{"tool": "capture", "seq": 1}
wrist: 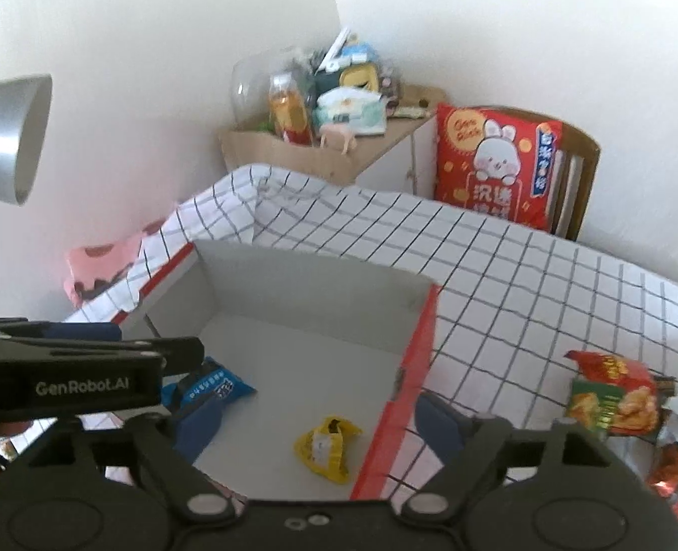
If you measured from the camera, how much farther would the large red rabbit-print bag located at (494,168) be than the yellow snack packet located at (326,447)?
Estimated 64.7 cm.

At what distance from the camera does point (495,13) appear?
Approximately 77.5 cm.

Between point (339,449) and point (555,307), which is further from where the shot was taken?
Point (555,307) is deeper.

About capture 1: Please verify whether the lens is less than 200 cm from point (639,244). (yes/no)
Yes

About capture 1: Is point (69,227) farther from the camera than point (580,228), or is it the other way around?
That's point (580,228).

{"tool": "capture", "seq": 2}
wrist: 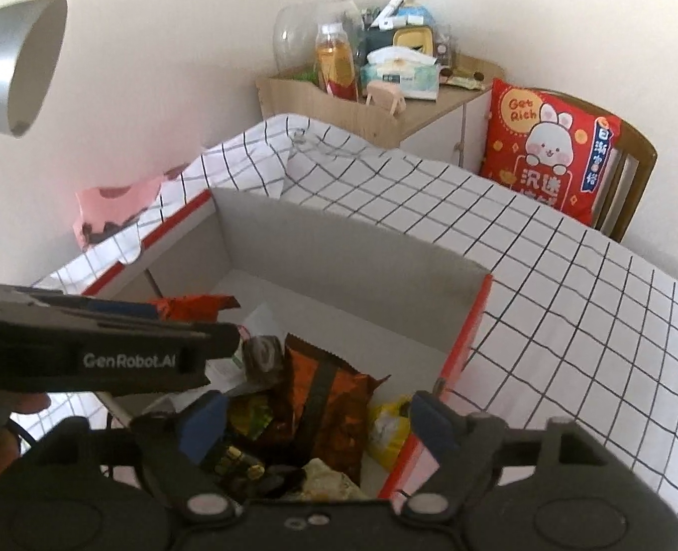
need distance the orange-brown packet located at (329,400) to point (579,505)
Around 20.9 cm.

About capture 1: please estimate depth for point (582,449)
I'd say 6.9 cm.

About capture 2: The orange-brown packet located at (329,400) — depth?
Looks like 24.4 cm.

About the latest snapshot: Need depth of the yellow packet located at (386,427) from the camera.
23.6 cm from the camera.

